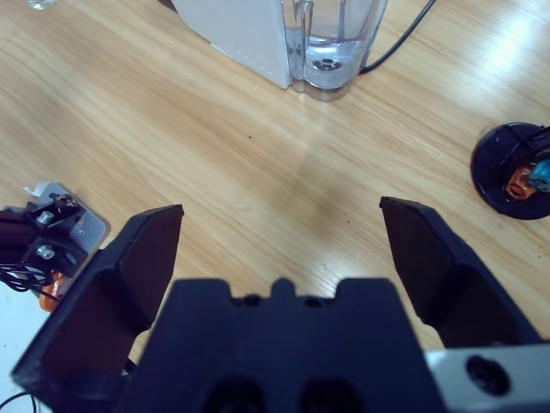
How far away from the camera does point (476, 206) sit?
28.7cm

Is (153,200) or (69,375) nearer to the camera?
(69,375)

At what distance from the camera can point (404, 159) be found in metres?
0.301

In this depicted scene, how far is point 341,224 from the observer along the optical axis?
0.299 m

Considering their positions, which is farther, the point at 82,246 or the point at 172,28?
the point at 172,28

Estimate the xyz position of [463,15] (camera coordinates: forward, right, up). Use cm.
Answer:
(31.1, 23.0, 25.7)

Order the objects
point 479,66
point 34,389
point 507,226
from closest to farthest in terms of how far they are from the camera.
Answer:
point 34,389, point 507,226, point 479,66

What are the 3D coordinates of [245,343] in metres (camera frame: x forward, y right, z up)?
(0.046, -0.007, -0.023)

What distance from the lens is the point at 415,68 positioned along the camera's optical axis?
311mm

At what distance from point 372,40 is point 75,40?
0.423 meters

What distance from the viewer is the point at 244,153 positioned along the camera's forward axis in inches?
12.64

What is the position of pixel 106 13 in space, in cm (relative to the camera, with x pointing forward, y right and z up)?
(36.7, -26.1, 30.5)

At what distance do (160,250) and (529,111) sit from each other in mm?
413

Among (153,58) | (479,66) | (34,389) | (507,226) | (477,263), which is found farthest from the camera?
(153,58)

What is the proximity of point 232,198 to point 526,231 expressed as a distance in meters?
0.337

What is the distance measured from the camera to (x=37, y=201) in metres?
0.334

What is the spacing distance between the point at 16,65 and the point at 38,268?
0.334m

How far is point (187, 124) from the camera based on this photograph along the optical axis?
13.12 inches

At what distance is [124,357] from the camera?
3.06 inches

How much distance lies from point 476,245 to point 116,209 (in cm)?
43.5

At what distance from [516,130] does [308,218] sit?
253 mm

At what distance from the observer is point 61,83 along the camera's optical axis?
1.182ft

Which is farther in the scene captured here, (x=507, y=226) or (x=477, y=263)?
(x=507, y=226)
